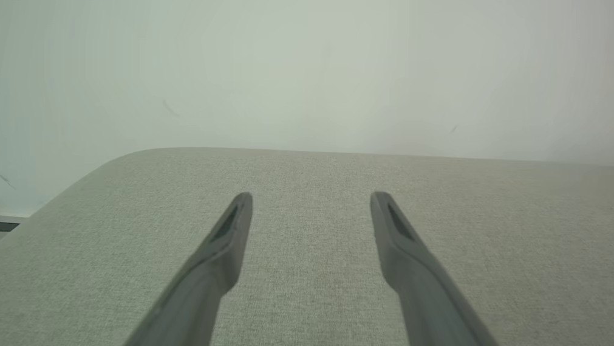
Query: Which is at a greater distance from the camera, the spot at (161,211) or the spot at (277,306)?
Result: The spot at (161,211)
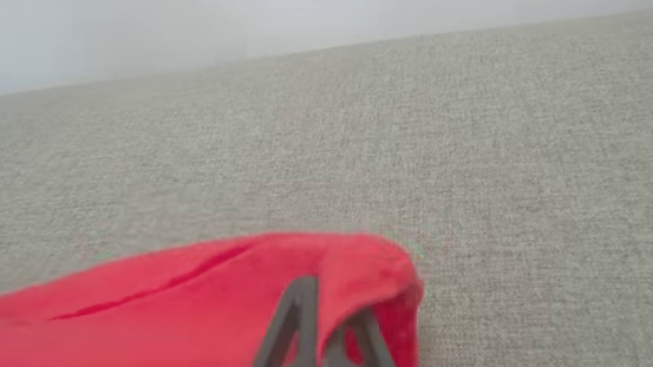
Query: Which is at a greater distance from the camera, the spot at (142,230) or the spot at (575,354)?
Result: The spot at (142,230)
